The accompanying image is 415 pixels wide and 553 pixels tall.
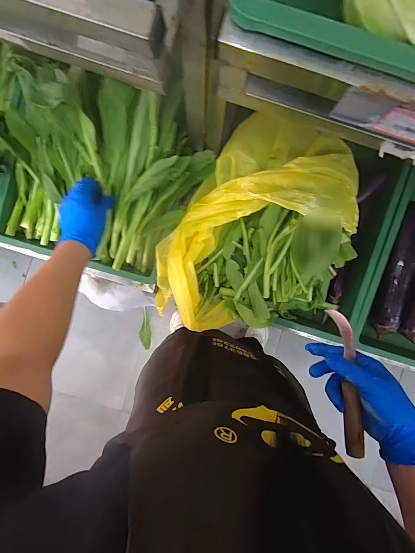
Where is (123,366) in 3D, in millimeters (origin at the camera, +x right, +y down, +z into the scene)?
(-344, 371, 1164)

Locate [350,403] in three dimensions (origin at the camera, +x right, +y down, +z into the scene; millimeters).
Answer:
(182, 162, 361)

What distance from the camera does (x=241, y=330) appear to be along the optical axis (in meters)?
1.200

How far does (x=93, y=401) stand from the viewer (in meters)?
1.123

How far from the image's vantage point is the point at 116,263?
52.8 centimetres

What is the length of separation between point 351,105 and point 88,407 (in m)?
1.248

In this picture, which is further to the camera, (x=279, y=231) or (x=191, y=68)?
(x=279, y=231)

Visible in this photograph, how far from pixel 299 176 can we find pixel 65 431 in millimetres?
1203

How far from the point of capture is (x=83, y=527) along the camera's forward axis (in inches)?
7.05

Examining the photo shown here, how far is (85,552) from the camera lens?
0.567ft

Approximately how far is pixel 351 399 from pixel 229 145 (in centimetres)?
43.5

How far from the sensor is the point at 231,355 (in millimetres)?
550

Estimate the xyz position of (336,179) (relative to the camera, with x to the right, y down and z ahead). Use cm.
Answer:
(20.2, -15.2, 44.2)

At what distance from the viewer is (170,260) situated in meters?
0.512

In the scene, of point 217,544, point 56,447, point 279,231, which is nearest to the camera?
point 217,544

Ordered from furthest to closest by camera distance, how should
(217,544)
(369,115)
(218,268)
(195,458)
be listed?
(218,268), (369,115), (195,458), (217,544)

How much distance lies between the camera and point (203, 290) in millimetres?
564

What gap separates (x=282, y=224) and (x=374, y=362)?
251mm

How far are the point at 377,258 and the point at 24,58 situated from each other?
2.520ft

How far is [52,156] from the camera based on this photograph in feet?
1.647

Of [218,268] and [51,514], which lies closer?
[51,514]

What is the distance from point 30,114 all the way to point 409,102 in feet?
2.121
